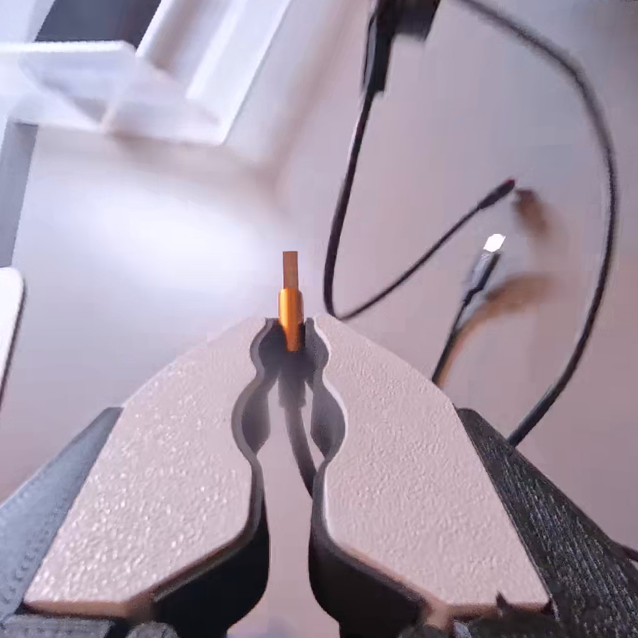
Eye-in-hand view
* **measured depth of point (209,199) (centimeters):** 37.2
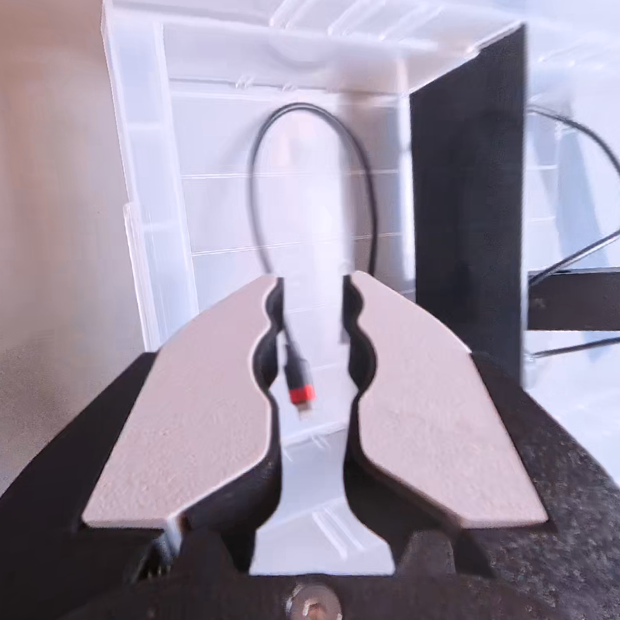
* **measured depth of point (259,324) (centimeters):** 10.4
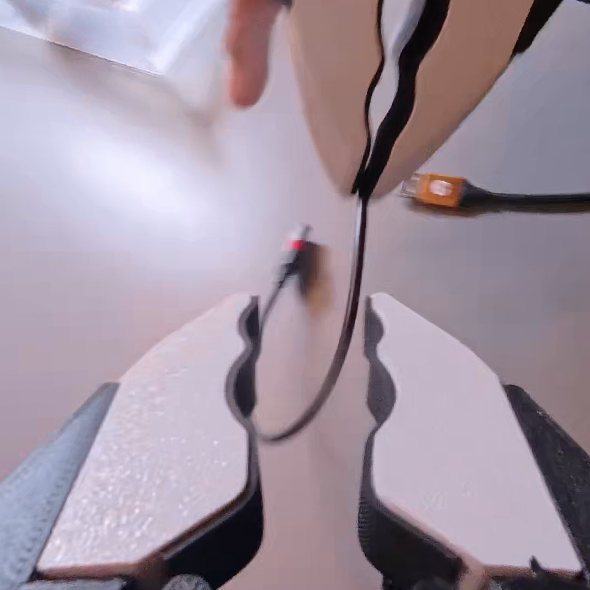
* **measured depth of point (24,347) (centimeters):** 27.8
